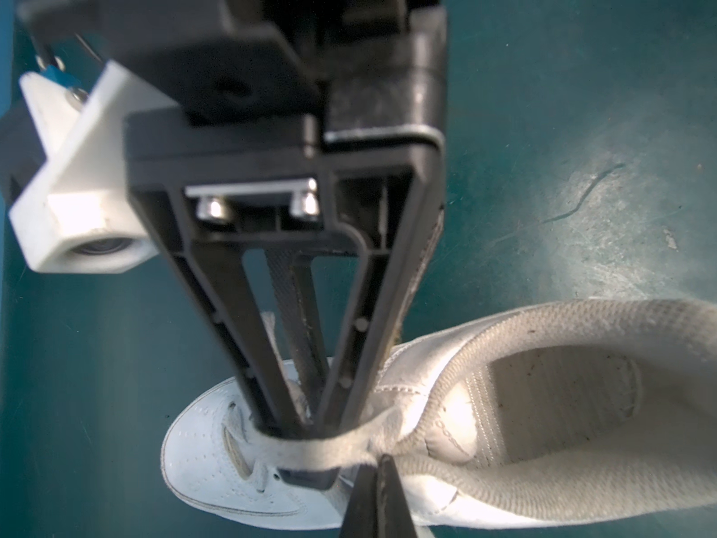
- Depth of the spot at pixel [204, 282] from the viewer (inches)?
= 2.8
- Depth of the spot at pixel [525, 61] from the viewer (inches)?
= 8.4
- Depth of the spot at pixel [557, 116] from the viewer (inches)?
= 7.9
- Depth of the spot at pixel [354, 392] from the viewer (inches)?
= 2.9
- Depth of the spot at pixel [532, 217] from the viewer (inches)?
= 7.6
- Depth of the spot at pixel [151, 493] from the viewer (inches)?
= 9.4
